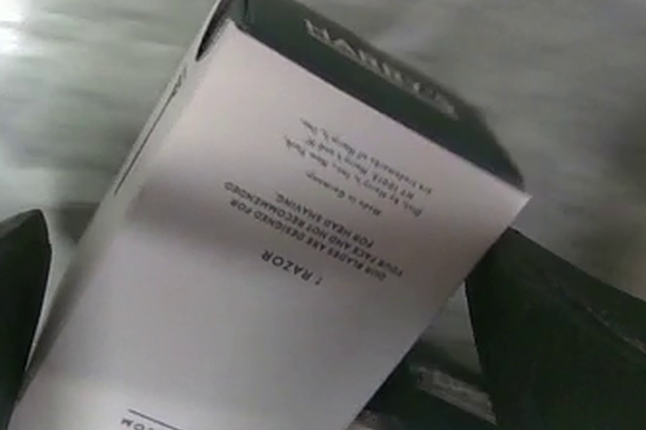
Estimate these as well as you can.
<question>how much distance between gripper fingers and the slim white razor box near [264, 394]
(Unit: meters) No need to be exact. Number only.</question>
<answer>0.03</answer>
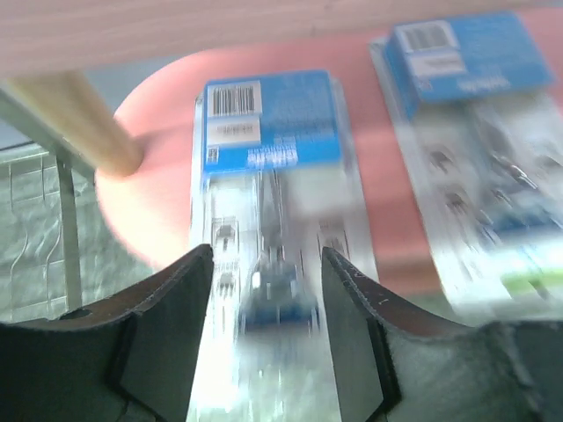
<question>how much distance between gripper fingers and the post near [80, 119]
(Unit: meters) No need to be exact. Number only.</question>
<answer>0.12</answer>
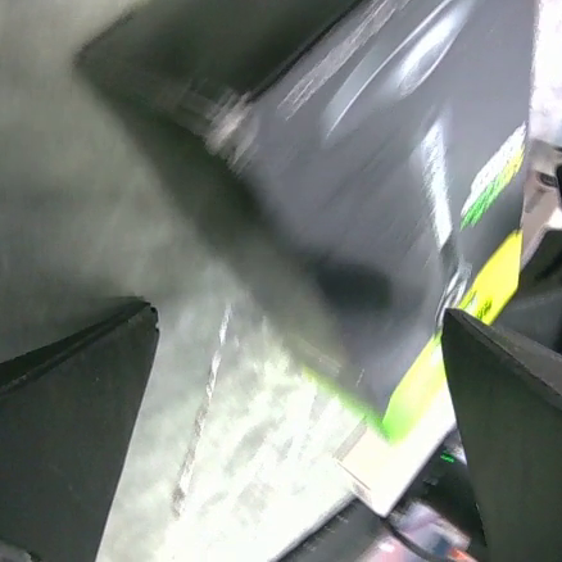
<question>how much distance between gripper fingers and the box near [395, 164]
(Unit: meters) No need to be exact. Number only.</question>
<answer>0.06</answer>
